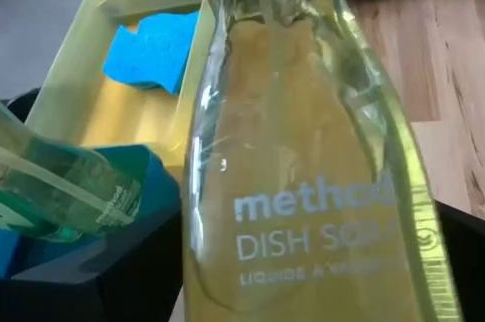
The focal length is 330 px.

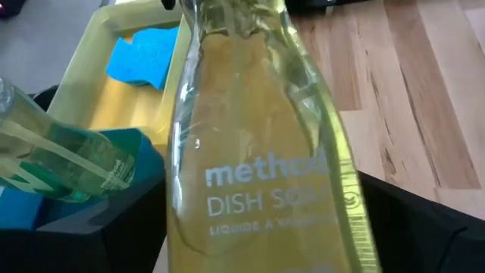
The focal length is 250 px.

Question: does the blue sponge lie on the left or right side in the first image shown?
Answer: left

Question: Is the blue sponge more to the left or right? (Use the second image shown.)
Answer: left

